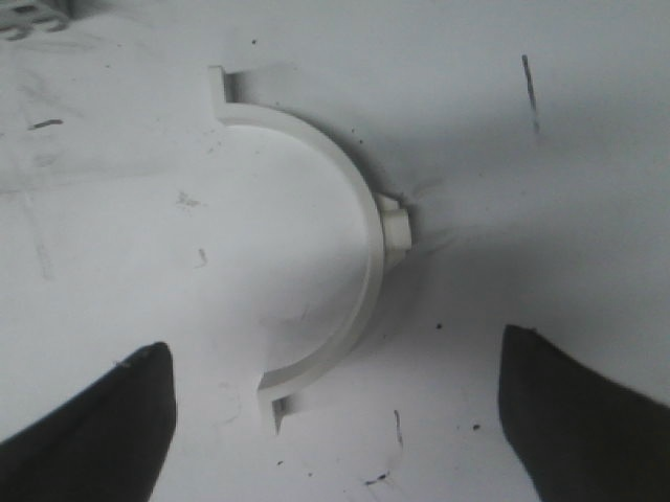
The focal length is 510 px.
Question: What's the depth of pixel (410, 99) in this frame? Use mm. Reply in plain English.
Answer: 227 mm.

Question: Checking: how far is pixel (404, 457) from my camera right now? Use mm. Reply in plain English.
Answer: Around 235 mm.

Question: Please tell me the depth of pixel (224, 55) as seen from the camera. Use mm. Reply in plain English.
Answer: About 224 mm.

Question: Estimate how far from the lens pixel (66, 329) is. Use mm. Reply in plain English.
Answer: The depth is 228 mm.

Question: Tell me if pixel (635, 174) is beyond 400 mm from the camera. (Y/N)
Answer: N

Question: Quick one: depth of pixel (331, 160)? Use mm. Reply in plain English.
Answer: Depth: 226 mm.

